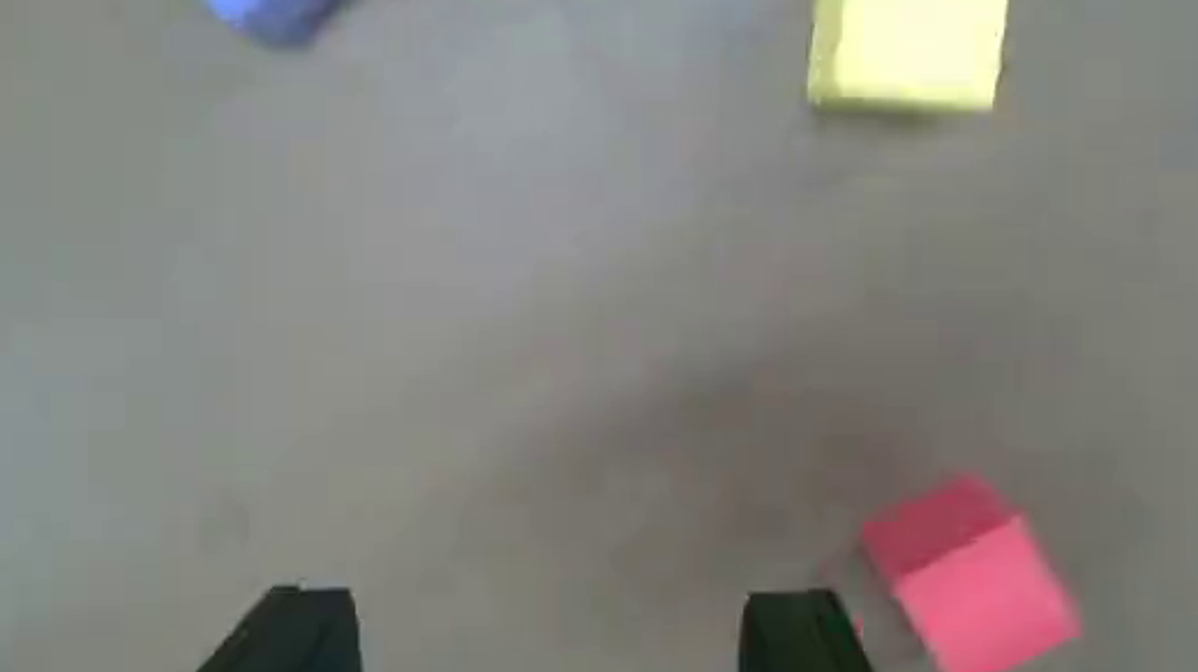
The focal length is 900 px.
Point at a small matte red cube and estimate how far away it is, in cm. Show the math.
Location: (956, 550)
Edges: (909, 616), (1034, 542)
Size in the image = sqrt((1034 - 909)^2 + (616 - 542)^2) = 145 px
True size: about 6.1 cm
Depth = focal length * true size / size in the image = 900 * 6.1 / 145 = 37.9 cm
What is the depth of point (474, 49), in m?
0.394
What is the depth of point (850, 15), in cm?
33.6
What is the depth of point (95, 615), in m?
0.446
